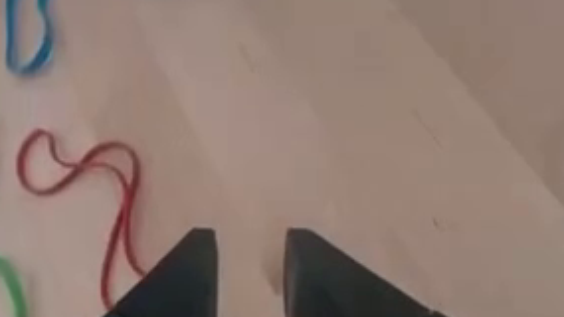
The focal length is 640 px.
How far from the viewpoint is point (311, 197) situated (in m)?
0.240

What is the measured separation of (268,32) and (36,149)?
13.4 centimetres

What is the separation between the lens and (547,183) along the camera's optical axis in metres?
0.208

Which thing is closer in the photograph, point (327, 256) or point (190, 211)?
point (327, 256)

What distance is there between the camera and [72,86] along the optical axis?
0.317 metres

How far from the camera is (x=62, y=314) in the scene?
273 millimetres

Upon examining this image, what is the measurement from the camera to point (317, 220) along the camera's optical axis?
23.6cm

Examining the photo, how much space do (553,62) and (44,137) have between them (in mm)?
227

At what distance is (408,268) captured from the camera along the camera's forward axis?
0.217m

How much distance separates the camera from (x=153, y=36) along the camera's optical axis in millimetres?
302

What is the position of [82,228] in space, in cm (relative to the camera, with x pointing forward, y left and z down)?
(28.3, 9.1, 3.2)

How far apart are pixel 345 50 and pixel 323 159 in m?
0.044

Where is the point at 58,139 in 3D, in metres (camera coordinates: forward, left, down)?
(0.309, 0.111, -0.009)

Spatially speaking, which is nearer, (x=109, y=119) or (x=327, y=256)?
(x=327, y=256)

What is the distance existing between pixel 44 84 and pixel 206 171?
122 millimetres

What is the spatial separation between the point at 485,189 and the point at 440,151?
2.0 centimetres

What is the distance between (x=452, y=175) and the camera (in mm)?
221

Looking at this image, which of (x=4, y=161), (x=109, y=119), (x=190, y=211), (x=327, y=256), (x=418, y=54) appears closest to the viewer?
(x=327, y=256)

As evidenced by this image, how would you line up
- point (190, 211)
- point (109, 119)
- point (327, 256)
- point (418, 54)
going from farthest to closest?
point (109, 119) → point (190, 211) → point (418, 54) → point (327, 256)

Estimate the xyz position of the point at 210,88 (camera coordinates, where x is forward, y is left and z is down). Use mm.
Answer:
(277, 31, -30)

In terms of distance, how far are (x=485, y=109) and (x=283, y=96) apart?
76 mm

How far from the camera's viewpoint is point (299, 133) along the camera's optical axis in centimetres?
25.1
